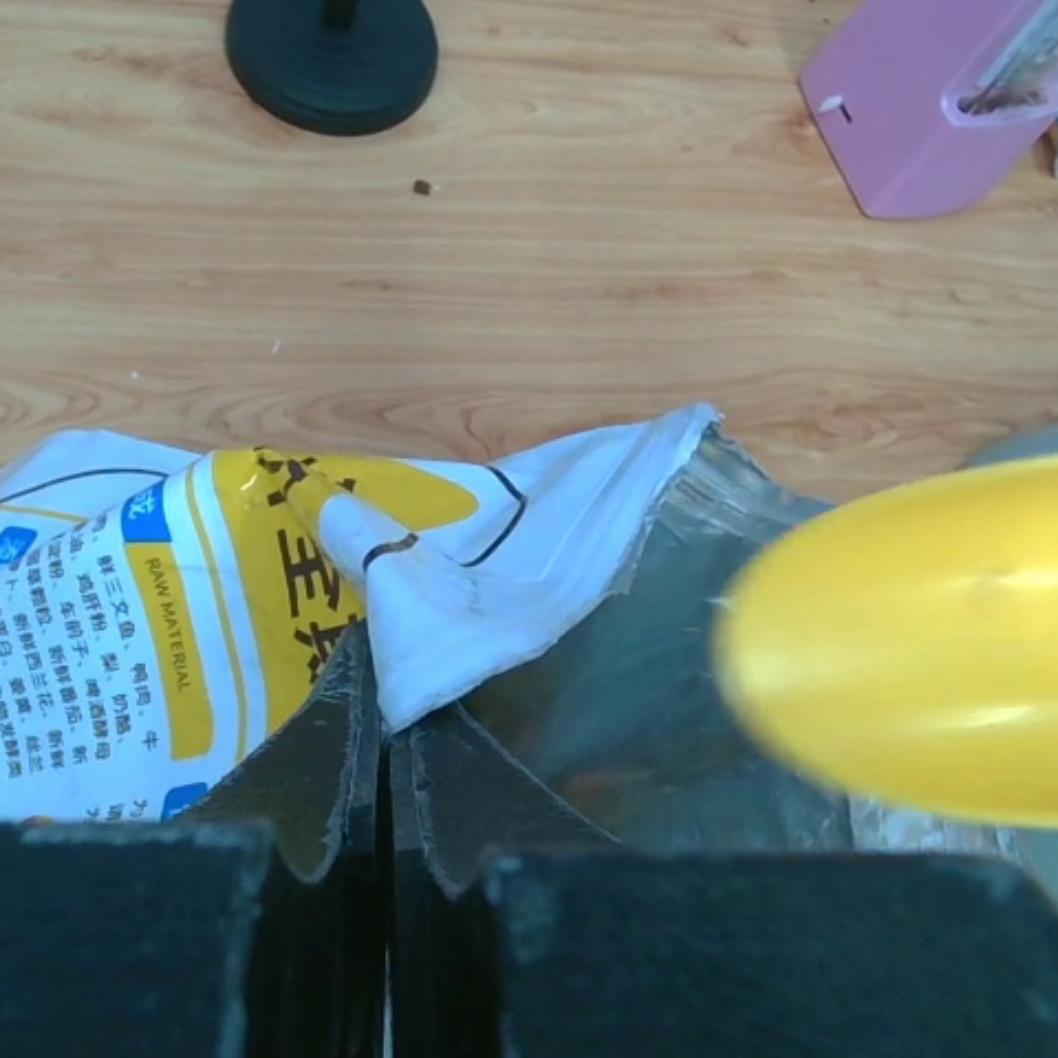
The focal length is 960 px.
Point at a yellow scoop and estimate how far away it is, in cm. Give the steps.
Pixel: (1017, 640)
Edges: (1013, 463), (1013, 823)
Apparent span = 823 - 463 = 360 px
Real span ≈ 6.0 cm
Distance = focal length * real span / apparent span = 960 * 6.0 / 360 = 16.0 cm
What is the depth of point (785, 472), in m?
0.466
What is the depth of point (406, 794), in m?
0.089
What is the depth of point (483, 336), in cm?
45.9
